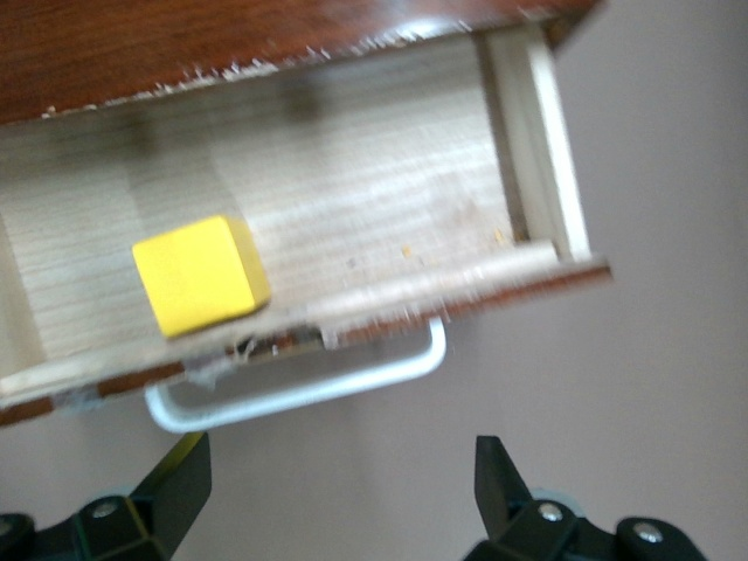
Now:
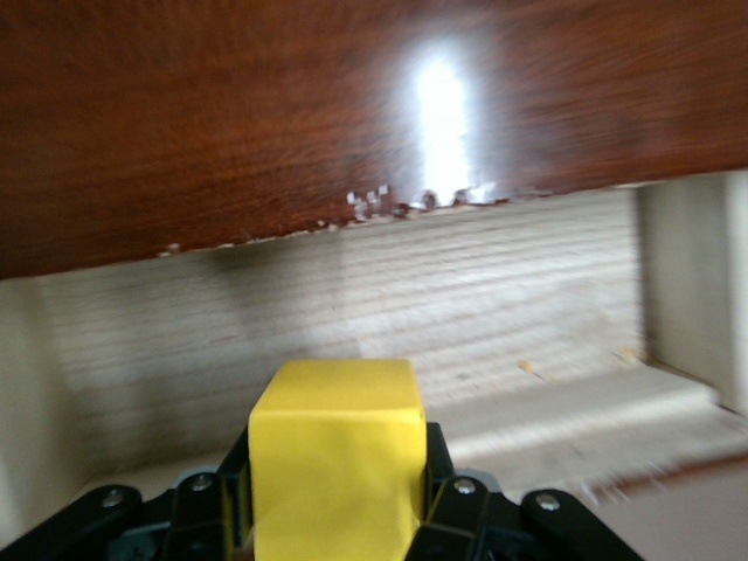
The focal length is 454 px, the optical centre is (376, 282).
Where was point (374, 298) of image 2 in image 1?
[268, 198]
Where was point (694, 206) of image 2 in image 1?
[518, 87]
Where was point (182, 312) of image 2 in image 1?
[111, 219]
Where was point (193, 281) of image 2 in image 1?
[118, 192]
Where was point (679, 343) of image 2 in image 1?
[533, 214]
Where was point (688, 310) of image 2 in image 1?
[532, 181]
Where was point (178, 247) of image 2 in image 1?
[54, 109]
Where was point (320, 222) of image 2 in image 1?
[158, 85]
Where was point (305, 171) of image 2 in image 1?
[144, 48]
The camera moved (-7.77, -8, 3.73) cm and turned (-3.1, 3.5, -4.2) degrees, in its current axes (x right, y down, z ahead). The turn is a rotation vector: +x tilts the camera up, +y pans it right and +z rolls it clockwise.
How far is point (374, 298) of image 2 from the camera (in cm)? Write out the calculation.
Match in image 1: (268, 198)
Lens distortion: small
With the camera's turn undone = (268, 198) rotated by (3.1, -3.5, 4.2) degrees = (244, 162)
Shift in y = 162 - 298 = -136 px
Pixels from centre = 162 - 282 = -120 px
Depth = (focal length × move down - pixels from centre × move ahead) / shift = (454 × (-8) - (-120) × 3.73) / (-136) = (-3632 - (-447.6)) / (-136) = -3184.4 / (-136) = 23.4 cm
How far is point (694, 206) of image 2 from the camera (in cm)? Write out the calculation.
Match in image 1: (518, 87)
Lens distortion: small
With the camera's turn undone = (518, 87) rotated by (3.1, -3.5, 4.2) degrees = (506, 71)
Shift in x = 506 - 694 = -188 px
Pixels from centre = 506 - 376 = 130 px
Depth = (focal length × move right - pixels from centre × move ahead) / shift = (454 × (-7.77) - 130 × 3.73) / (-188) = (-3527.58 - 484.9) / (-188) = -4012.48 / (-188) = 21.3 cm
